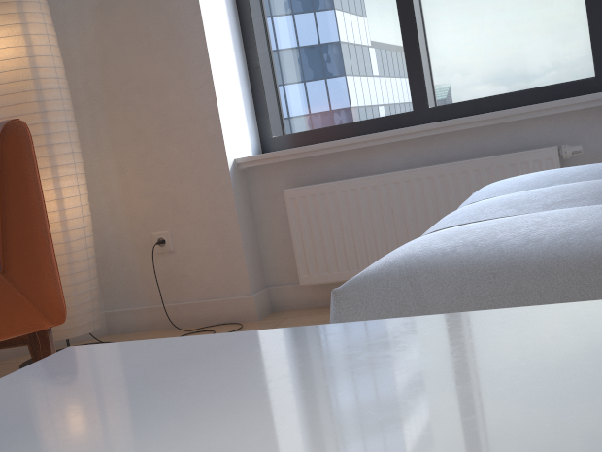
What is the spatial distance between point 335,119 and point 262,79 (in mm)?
329

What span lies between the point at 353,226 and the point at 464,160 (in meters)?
0.44

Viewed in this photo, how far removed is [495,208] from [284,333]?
2.95ft

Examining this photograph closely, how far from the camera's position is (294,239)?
3.13 meters

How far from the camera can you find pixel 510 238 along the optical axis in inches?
44.5

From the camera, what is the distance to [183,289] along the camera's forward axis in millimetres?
3267

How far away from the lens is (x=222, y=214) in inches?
125

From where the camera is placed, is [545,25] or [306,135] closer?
[545,25]

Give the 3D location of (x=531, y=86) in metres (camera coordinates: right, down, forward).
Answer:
(0.83, -0.50, 3.20)

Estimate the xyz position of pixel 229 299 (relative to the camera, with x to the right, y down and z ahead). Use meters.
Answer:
(-0.27, 0.27, 3.19)

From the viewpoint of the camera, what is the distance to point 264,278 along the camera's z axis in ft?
10.8

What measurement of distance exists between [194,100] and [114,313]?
91cm

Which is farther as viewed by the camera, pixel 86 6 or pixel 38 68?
pixel 86 6

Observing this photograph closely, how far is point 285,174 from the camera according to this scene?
3.22 m

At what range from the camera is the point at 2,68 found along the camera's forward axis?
8.98 feet

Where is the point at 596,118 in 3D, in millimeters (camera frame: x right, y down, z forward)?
(943, -344, 2846)

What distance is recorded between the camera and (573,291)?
3.32 ft

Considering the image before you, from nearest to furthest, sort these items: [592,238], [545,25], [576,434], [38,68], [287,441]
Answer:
[576,434] → [287,441] → [592,238] → [38,68] → [545,25]

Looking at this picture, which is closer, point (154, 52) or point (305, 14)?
point (154, 52)

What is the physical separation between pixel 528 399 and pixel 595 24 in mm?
2798

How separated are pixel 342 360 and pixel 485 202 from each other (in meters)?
1.09

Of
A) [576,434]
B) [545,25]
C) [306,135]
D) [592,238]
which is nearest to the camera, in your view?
[576,434]

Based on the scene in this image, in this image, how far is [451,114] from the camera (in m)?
3.18
